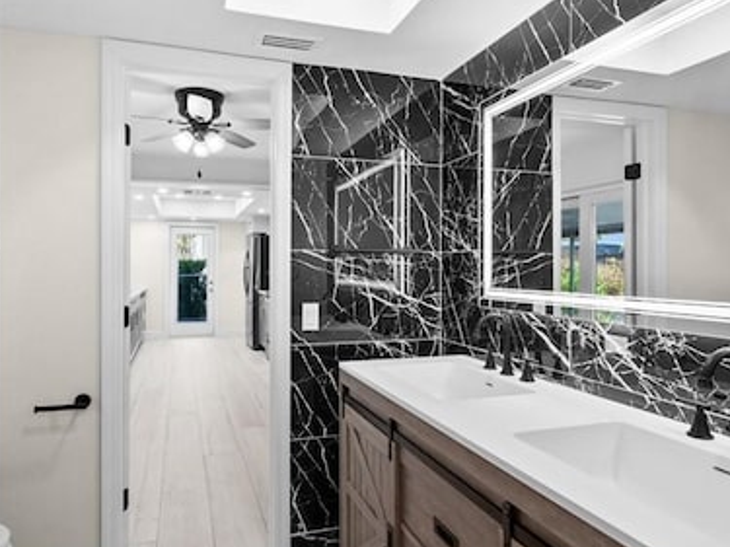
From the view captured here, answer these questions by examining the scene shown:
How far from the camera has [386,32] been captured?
84.8 inches

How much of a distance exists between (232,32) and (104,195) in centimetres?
87

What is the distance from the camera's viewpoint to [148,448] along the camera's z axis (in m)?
3.85

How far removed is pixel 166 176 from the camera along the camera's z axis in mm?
5689

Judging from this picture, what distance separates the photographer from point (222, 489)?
3.18 meters

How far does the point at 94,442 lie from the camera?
2156mm

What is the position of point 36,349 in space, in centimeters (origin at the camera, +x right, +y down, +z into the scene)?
(-138, 32, 208)

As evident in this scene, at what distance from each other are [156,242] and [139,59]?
8519 millimetres

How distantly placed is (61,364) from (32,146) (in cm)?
92

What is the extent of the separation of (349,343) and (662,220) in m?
1.43

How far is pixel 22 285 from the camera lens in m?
2.07

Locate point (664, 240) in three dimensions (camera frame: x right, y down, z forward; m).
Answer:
(0.84, -0.09, 1.55)

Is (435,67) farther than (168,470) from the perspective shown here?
No

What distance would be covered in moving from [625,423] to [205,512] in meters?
2.34

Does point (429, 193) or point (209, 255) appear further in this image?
point (209, 255)

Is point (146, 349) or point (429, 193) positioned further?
point (146, 349)

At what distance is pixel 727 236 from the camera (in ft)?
4.52

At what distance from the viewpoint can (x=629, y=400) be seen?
5.34 feet

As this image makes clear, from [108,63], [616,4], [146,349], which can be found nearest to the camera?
[616,4]

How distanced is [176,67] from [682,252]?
6.72ft

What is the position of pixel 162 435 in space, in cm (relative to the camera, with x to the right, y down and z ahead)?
(-169, 135, 418)

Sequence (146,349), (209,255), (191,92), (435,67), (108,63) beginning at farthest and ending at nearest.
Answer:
(209,255) > (146,349) > (191,92) > (435,67) > (108,63)

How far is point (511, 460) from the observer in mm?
1109
